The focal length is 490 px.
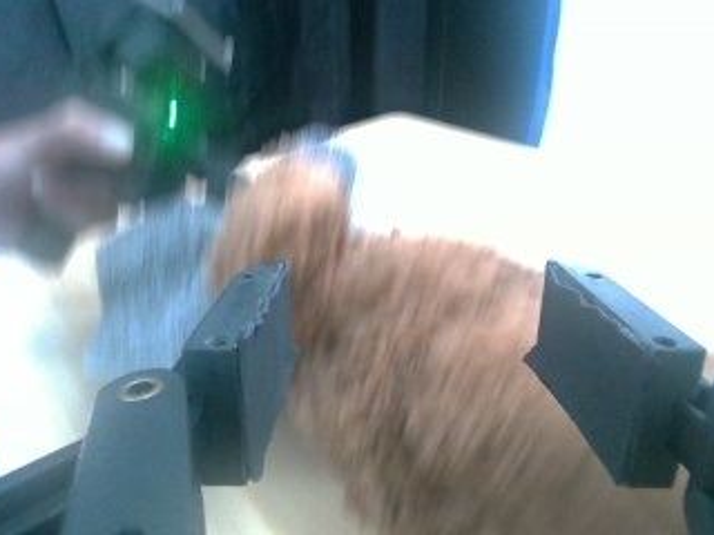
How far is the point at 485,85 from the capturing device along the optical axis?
1548 mm

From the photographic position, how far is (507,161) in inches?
25.29

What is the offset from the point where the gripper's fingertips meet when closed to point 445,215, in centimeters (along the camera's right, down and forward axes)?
(8.1, -6.2, 39.9)

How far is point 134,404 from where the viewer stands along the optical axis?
66 millimetres

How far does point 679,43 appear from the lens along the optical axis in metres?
1.401

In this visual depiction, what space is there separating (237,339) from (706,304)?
1.343ft

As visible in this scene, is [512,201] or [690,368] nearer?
[690,368]

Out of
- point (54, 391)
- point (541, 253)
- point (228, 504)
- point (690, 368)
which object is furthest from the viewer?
point (541, 253)

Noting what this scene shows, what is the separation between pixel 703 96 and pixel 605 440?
1.794m

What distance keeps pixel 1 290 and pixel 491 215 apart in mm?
463

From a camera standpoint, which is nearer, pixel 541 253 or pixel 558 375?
pixel 558 375

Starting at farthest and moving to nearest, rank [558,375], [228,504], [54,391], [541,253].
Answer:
1. [541,253]
2. [54,391]
3. [228,504]
4. [558,375]

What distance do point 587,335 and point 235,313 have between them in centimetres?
6.2

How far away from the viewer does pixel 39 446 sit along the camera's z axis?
0.285 meters

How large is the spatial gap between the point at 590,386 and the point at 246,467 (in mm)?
60

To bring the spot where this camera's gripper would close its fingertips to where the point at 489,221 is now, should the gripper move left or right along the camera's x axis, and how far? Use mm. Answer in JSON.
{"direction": "right", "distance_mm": 124}

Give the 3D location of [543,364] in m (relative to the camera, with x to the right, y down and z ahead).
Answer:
(0.041, 0.021, 0.104)

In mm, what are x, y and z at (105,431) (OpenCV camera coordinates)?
(-31, 21, 62)

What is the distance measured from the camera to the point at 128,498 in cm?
5.3

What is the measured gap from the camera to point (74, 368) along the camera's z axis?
1.115 feet

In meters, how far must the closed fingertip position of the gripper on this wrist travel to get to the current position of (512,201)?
0.458

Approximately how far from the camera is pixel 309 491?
252 mm

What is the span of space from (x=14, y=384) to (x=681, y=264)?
527 mm

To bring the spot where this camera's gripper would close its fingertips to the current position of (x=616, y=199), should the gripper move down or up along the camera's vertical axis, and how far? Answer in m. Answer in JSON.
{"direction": "up", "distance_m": 0.082}

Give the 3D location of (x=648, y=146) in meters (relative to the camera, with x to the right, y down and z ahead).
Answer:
(0.991, -0.414, 1.604)

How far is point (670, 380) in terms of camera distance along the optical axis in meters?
0.068

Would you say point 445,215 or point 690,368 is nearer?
point 690,368
